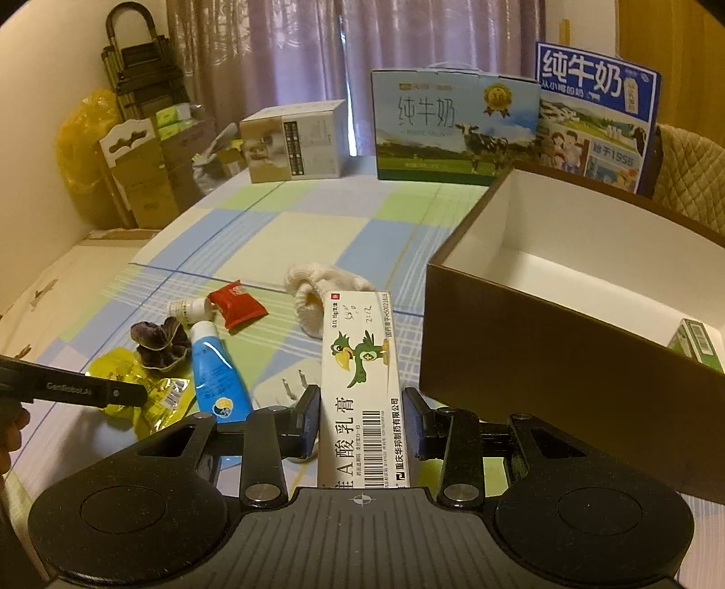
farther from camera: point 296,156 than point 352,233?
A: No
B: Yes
B
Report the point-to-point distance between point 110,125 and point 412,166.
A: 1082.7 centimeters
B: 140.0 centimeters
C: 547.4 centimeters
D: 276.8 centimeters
B
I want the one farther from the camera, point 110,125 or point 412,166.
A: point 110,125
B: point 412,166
A
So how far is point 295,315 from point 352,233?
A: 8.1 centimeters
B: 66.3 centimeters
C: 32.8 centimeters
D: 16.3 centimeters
D
